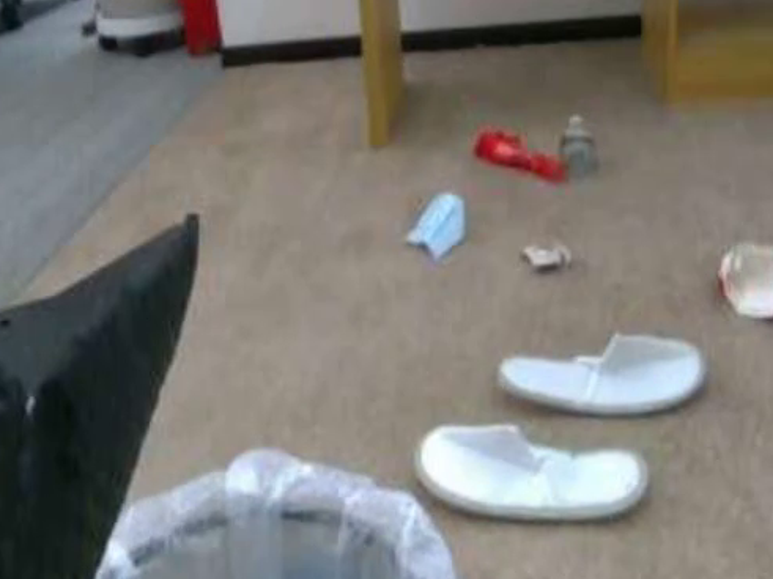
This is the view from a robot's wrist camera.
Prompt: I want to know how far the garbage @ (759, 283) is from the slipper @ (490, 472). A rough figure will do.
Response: 0.47 m.

